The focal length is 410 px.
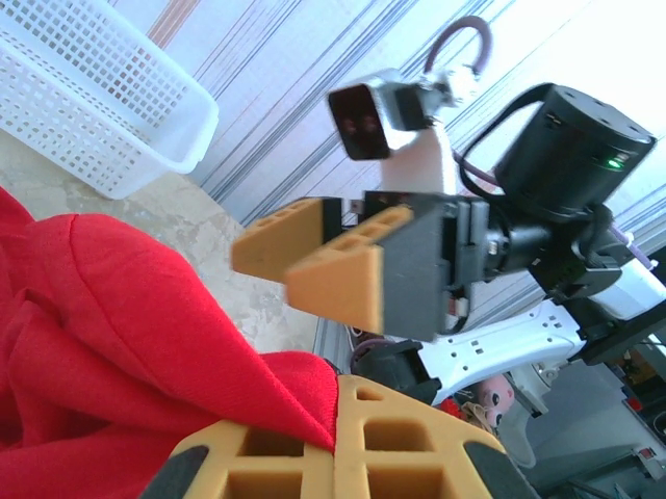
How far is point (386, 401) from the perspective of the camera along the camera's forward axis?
77 millimetres

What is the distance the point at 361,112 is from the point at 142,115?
0.501 metres

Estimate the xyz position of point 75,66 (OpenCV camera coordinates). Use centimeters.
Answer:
(-35.1, -25.0, 55.5)

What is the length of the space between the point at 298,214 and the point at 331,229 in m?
0.025

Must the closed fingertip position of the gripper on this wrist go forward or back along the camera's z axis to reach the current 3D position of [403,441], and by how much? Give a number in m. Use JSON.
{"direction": "back", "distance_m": 0.022}

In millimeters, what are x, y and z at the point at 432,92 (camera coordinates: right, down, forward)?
(53, -80, 207)

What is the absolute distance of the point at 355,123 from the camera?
0.222m

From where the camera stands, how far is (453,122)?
2.103ft

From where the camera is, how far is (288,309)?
2.007 feet

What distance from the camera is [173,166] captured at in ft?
1.352

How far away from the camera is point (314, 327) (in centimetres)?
63.5

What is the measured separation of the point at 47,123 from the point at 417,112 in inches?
14.71

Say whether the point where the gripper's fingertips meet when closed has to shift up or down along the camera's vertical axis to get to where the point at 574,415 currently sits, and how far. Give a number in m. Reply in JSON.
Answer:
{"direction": "down", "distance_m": 1.111}

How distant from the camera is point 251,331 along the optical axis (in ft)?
1.689

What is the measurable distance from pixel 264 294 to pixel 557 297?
397 millimetres

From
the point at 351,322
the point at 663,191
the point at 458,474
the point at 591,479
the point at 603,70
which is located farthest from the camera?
the point at 591,479

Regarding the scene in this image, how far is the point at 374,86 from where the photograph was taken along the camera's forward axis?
20.0cm

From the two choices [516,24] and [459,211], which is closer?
[459,211]

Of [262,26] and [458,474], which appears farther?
[262,26]

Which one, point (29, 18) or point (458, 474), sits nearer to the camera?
point (458, 474)

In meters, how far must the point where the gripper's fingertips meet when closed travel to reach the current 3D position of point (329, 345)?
0.552

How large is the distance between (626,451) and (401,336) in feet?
11.513

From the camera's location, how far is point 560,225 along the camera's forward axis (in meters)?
0.266

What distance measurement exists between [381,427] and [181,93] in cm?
62.9

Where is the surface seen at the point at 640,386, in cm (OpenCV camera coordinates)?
(207.3, 92.7, 266.8)

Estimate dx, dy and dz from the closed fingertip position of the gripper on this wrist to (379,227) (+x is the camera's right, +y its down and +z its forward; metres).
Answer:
(0.020, -0.042, 0.076)

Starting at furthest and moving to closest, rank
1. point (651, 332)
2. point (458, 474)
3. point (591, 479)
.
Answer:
point (591, 479) → point (651, 332) → point (458, 474)
